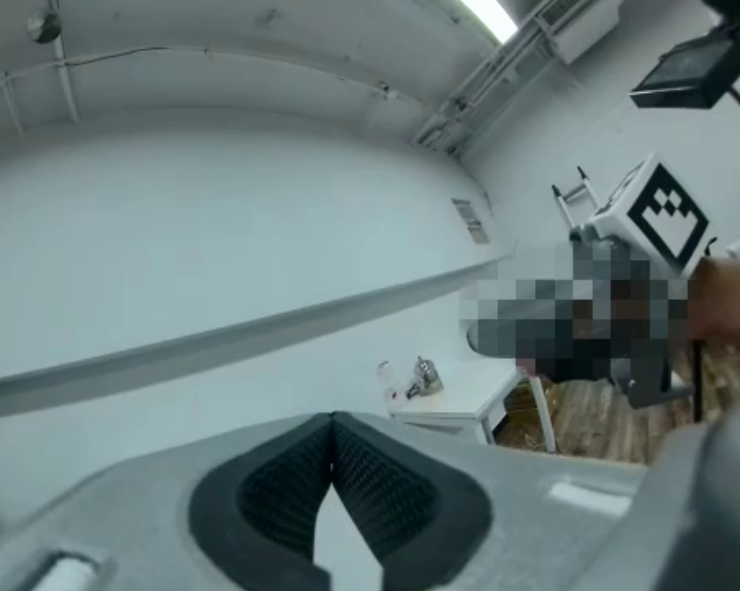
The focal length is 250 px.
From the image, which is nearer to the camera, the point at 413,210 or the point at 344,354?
the point at 344,354

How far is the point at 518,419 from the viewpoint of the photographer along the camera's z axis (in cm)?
186.9

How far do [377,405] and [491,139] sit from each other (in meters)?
3.18

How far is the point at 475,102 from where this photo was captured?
211.4 centimetres

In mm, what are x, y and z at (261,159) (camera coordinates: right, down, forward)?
(-641, -839, 1300)

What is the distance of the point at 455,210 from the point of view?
7.728 ft

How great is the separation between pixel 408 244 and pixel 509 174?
196.7 centimetres

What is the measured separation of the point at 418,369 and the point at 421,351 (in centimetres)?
20.0

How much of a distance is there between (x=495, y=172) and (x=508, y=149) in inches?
12.34

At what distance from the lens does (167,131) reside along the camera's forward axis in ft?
3.30

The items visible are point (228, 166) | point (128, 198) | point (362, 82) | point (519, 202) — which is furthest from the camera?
point (519, 202)

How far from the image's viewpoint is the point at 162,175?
36.38 inches

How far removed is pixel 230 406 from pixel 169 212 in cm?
95.6

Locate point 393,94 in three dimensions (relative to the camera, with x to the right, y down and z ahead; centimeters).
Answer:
(24.0, -162.8, 169.9)

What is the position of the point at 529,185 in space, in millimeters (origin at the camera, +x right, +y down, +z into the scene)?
(1832, -1225, 2494)

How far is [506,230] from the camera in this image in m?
2.80

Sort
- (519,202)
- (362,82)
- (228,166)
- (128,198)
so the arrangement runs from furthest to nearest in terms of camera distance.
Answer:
(519,202) > (362,82) > (228,166) > (128,198)

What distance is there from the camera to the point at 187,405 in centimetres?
81.3

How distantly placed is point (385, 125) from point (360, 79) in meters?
0.59

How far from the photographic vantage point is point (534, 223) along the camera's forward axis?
2.55 metres

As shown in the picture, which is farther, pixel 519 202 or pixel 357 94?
pixel 519 202

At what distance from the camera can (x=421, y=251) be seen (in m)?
1.78

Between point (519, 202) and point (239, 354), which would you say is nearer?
point (239, 354)
